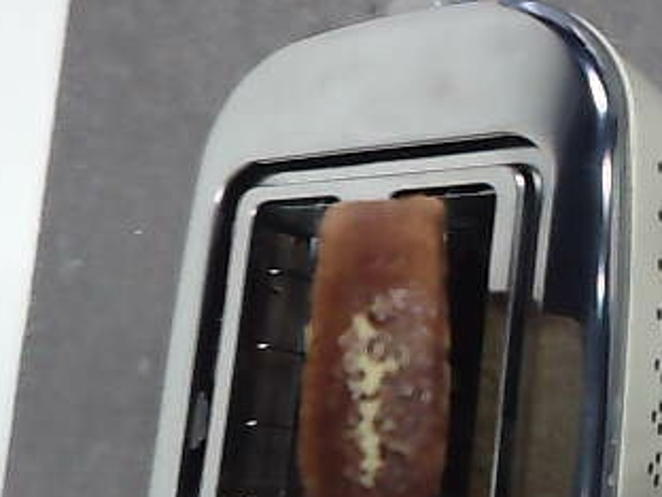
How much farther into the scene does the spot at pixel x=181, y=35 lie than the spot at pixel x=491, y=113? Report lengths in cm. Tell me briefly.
38.8 cm more distance.
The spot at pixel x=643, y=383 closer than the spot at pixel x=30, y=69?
yes
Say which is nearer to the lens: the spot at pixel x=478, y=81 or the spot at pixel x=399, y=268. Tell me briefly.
Should be the spot at pixel x=399, y=268.
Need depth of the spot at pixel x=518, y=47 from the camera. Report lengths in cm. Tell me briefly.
26.3 cm or so.
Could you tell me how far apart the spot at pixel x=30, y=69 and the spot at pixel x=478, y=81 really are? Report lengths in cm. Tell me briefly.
That's roughly 52.3 cm.
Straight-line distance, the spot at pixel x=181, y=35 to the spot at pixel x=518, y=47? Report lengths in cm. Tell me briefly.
About 42.4 cm.
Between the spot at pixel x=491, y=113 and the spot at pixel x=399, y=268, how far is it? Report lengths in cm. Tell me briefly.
roughly 16.0 cm
